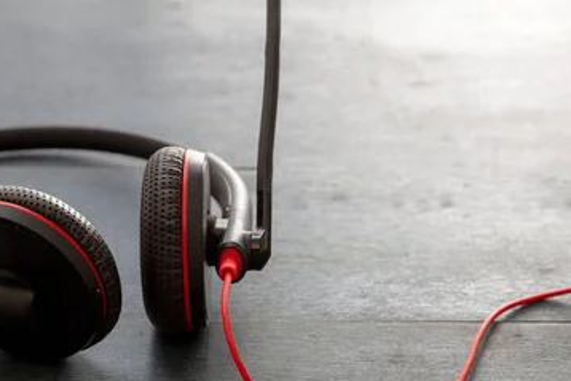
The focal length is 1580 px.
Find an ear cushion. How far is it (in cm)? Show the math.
Position in the image: (173, 243)
Opposite edges: (169, 147), (177, 333)
Size in the image = sqrt((177 - 169)^2 + (333 - 147)^2) = 186 px
True size ≈ 6.1 cm
Depth = focal length * true size / size in the image = 1580 * 6.1 / 186 = 51.8 cm
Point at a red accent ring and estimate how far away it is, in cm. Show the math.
Position in the image: (185, 243)
Opposite edges: (185, 150), (189, 329)
Size in the image = sqrt((189 - 185)^2 + (329 - 150)^2) = 179 px
True size ≈ 5.9 cm
Depth = focal length * true size / size in the image = 1580 * 5.9 / 179 = 52.1 cm
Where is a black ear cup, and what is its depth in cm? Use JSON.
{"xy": [35, 265], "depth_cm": 50.8}
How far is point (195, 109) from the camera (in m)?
0.711
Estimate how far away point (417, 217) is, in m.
0.629
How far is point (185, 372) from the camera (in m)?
0.542
